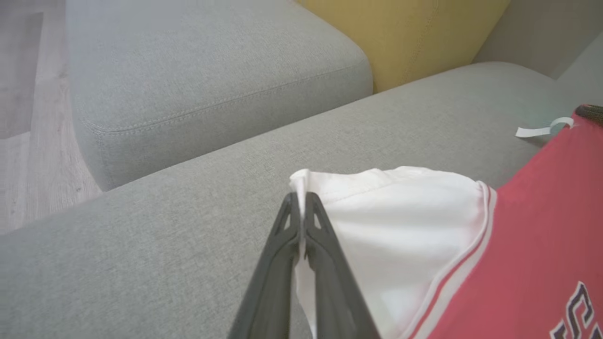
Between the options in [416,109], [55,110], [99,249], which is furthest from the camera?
[55,110]

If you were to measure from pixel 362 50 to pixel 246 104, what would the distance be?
0.354m

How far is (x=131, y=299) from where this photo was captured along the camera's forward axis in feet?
0.483

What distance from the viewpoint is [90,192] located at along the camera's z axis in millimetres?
602

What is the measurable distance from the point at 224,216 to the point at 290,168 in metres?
0.076

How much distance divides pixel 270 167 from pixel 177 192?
88 mm

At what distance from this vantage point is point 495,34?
0.565 meters

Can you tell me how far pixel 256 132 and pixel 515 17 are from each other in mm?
686

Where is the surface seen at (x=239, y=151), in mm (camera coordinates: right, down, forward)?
(-69, -31, 256)

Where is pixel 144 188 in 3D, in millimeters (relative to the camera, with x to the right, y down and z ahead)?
(-151, 8, 218)

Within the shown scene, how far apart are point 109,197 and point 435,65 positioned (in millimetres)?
629

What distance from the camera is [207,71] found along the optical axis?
0.355 m

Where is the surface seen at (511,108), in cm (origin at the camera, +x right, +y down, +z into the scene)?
(31.0, -10.6, 32.7)

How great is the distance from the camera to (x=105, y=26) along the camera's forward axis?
413mm

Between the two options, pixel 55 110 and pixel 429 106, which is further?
pixel 55 110

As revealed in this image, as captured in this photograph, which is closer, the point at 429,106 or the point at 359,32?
the point at 429,106

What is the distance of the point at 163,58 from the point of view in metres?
0.356

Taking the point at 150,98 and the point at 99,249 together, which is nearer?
the point at 99,249

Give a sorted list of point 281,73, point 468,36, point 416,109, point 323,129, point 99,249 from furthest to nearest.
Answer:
point 468,36, point 281,73, point 416,109, point 323,129, point 99,249

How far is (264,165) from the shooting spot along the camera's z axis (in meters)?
0.231

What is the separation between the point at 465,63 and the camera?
0.580 m

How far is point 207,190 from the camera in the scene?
0.686 feet

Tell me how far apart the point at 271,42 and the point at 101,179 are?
36.0 cm
